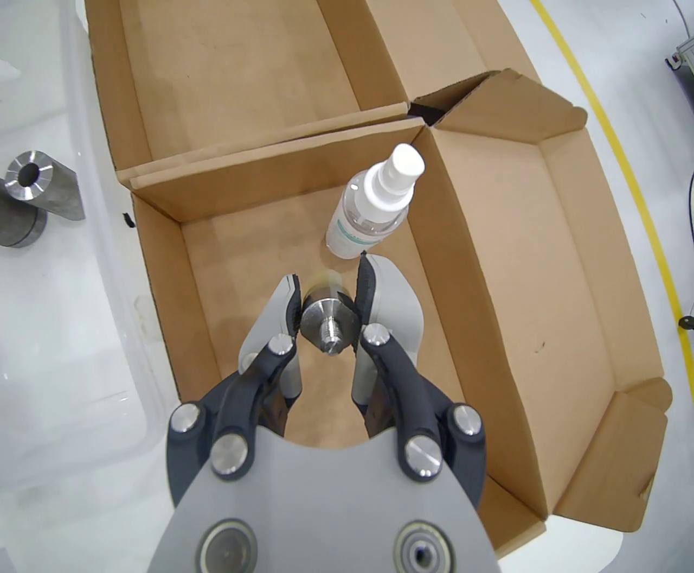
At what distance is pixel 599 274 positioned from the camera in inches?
11.09

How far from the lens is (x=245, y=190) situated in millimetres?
205

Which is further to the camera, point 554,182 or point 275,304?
point 554,182

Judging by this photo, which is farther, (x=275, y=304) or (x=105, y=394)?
(x=105, y=394)

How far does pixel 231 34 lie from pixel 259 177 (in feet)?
0.60

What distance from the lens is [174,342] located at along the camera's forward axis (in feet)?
0.51

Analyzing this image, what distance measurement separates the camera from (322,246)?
23.9 centimetres

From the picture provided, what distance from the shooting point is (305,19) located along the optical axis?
0.26m

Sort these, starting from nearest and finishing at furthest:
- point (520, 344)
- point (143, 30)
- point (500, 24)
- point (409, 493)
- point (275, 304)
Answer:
point (409, 493)
point (275, 304)
point (520, 344)
point (143, 30)
point (500, 24)

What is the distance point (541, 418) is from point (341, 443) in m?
0.16

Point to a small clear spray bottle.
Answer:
(378, 208)

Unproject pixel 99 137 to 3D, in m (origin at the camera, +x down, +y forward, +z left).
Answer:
(-0.082, 0.143, 0.140)

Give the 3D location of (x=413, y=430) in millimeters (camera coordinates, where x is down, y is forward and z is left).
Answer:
(37, 61, -18)

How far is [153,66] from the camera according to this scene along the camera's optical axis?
0.23 metres

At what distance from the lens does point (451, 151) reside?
0.20 m

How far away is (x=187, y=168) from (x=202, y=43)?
7.17 inches

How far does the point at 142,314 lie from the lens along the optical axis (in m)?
0.14

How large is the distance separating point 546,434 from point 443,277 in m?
0.15
